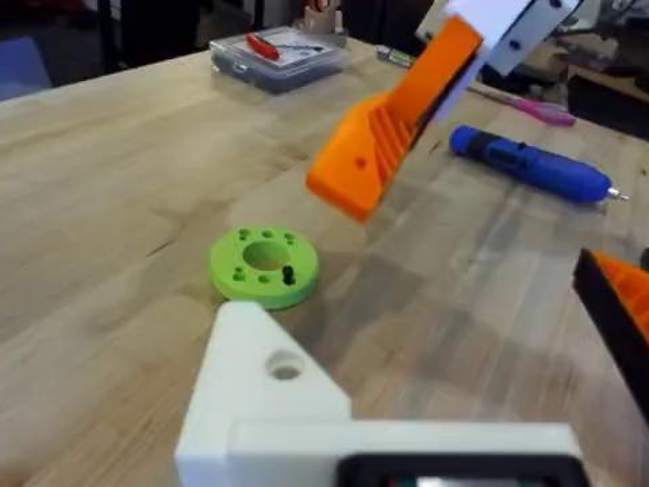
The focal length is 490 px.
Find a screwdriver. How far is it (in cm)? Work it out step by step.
Location: (545, 169)
Opposite edges: (450, 139), (628, 198)
Span in pixels = √((628 - 450)² + (198 - 139)²) = 188 px
True span ≈ 24.9 cm
Depth = focal length × true span / span in pixels = 490 × 24.9 / 188 = 64.9 cm
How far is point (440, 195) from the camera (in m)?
0.58
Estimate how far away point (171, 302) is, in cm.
37.2
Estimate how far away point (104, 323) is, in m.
0.35
